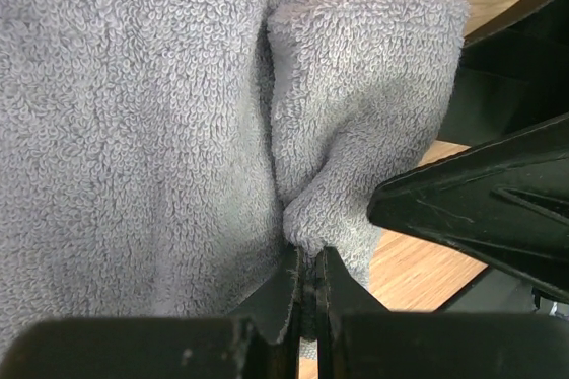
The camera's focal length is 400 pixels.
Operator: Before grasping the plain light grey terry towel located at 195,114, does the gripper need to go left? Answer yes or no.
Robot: Yes
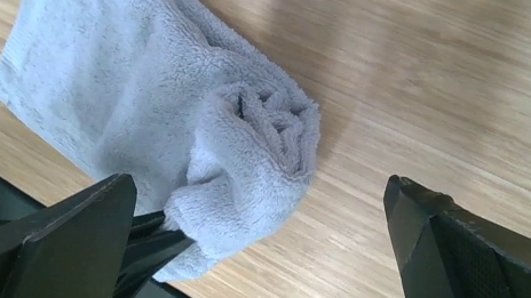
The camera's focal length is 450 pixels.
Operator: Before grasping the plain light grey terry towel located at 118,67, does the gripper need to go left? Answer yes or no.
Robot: Yes
